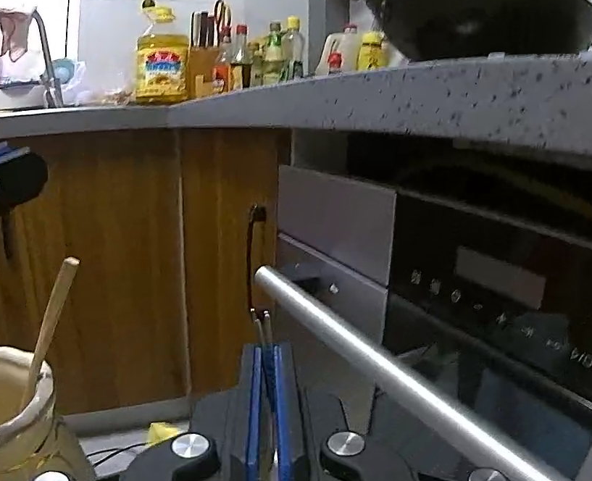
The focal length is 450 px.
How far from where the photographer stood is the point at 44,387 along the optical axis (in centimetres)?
15.1

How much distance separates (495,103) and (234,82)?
98.8cm

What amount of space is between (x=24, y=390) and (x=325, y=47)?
1.143m

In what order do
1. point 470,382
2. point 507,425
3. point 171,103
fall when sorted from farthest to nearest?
point 171,103 → point 470,382 → point 507,425

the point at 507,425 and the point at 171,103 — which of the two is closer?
the point at 507,425

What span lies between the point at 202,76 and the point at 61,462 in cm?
122.8

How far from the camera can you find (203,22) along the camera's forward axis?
119.2cm

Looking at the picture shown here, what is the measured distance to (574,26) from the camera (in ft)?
1.451

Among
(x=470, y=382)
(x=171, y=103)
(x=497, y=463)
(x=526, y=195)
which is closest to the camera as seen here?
(x=497, y=463)

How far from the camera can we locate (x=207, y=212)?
745mm

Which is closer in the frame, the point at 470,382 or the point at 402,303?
the point at 470,382

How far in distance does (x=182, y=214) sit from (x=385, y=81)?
0.724m

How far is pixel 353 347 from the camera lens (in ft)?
0.979

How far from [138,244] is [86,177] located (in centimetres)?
18.0

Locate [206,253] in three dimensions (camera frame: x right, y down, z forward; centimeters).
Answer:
(-15.9, 2.3, 77.9)

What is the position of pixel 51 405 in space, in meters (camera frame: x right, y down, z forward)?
(-0.096, 0.066, 0.149)

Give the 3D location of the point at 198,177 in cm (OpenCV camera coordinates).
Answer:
(-17.2, -11.2, 77.8)

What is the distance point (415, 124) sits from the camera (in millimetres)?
250

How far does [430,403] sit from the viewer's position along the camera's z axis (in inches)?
9.15

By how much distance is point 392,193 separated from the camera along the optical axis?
320 mm

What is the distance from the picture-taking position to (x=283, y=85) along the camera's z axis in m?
0.392

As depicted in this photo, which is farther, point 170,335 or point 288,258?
point 170,335

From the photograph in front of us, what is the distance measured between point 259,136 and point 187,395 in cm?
76.7
